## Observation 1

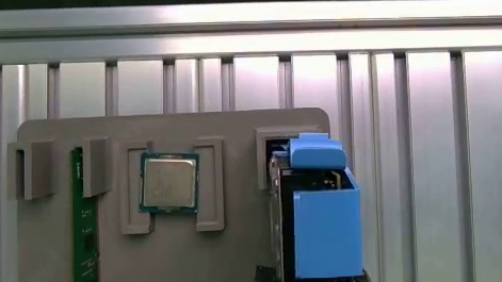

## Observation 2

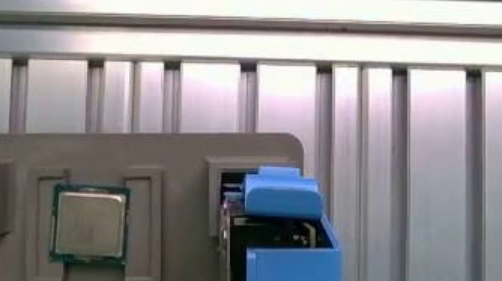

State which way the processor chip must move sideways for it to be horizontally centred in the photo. Right.
